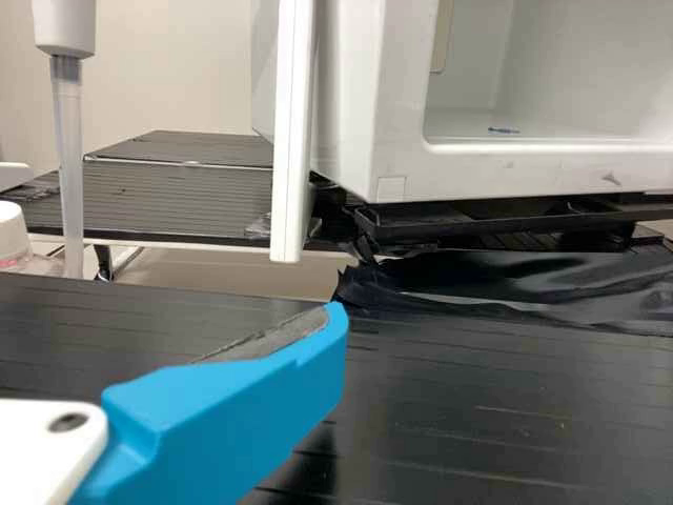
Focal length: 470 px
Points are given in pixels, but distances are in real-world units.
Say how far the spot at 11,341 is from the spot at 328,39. Just about 24.7 centimeters.
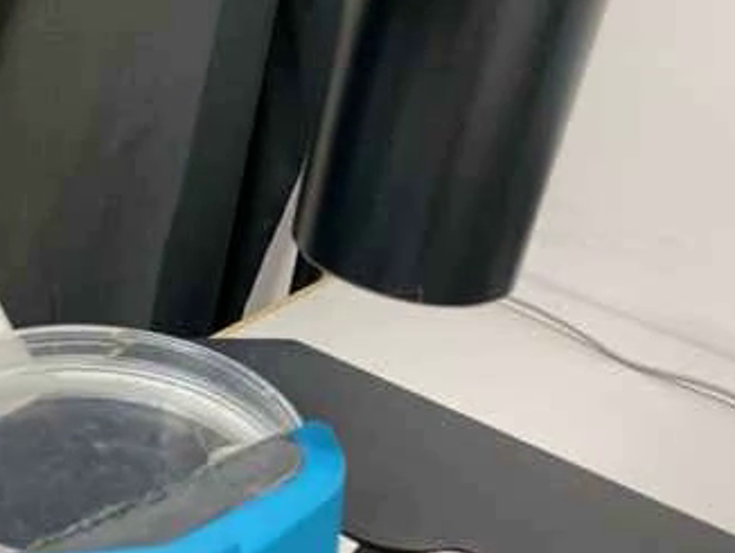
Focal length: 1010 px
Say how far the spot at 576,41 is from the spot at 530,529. Just about 13.7 centimeters.
